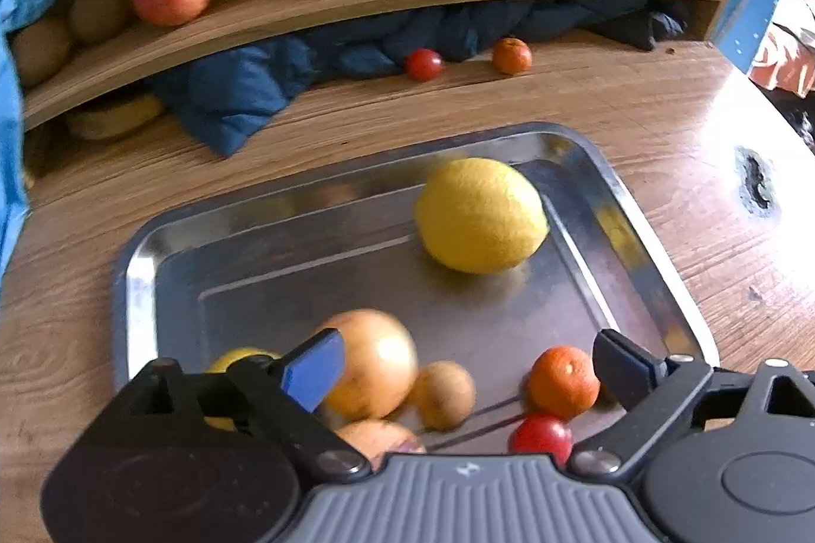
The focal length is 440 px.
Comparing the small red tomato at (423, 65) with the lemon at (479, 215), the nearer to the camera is the lemon.
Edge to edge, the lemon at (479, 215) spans 6.1 cm.
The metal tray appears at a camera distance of 21.8 cm.
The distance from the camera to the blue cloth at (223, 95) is 24.9 cm.
